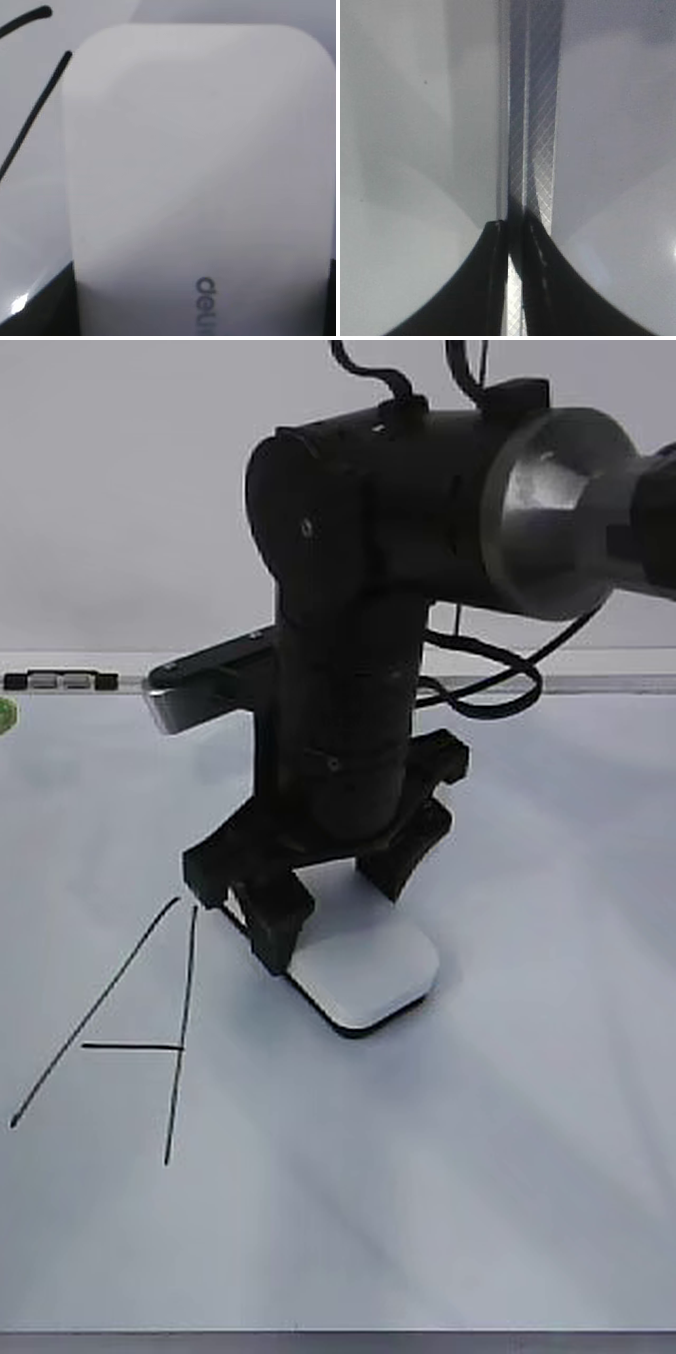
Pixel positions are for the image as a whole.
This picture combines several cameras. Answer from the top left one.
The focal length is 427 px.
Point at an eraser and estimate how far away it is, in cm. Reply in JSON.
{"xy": [200, 158], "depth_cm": 9.5}
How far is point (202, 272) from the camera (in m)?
0.101
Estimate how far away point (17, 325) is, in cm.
8.2
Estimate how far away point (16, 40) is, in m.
0.129
